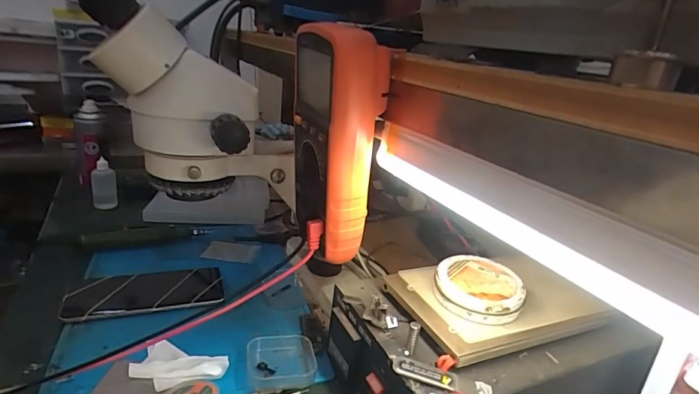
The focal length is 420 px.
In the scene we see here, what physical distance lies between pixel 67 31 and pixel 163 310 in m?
0.907

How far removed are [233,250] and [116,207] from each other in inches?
9.80

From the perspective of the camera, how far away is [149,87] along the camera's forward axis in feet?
1.205

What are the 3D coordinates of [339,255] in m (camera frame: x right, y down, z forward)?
(-0.008, 0.048, 0.347)

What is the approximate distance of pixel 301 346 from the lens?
43.3 cm

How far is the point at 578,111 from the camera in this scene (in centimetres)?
17.6

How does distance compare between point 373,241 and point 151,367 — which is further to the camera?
point 373,241

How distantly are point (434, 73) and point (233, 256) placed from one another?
0.431 metres

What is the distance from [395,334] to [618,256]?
211 mm

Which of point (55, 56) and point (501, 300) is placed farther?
point (55, 56)

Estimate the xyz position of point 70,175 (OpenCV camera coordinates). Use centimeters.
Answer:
(-54.2, -4.2, 82.2)

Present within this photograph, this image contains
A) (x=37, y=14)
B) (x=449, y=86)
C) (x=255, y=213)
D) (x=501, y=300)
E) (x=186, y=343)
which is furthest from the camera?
(x=37, y=14)

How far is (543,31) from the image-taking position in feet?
0.700

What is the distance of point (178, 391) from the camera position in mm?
357

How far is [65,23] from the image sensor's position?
1.016m

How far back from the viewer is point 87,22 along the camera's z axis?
0.985 m

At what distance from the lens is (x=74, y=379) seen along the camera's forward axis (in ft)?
1.209

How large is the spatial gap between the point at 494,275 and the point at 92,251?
0.506 metres

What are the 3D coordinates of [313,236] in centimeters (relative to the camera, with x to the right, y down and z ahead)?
(-2.9, 3.2, 34.1)

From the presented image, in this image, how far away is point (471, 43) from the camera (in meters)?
0.263

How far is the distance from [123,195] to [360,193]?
22.23 inches

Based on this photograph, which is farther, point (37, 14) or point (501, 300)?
point (37, 14)

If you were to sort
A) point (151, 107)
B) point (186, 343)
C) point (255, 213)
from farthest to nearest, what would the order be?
point (255, 213), point (186, 343), point (151, 107)
